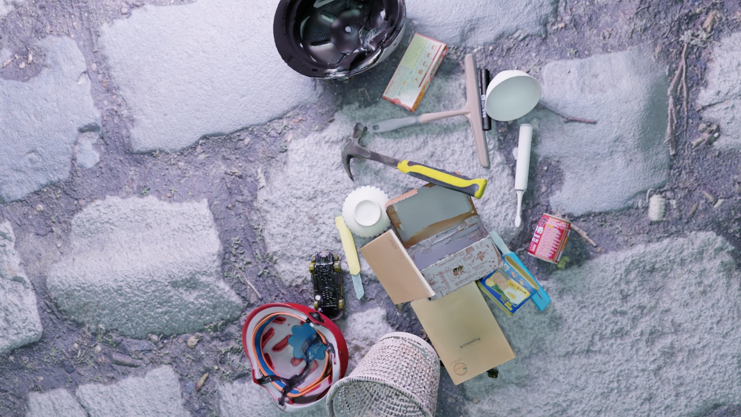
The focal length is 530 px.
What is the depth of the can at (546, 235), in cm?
111.5
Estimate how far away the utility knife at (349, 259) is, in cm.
119.5
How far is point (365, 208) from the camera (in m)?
1.125
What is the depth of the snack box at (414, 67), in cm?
114.1
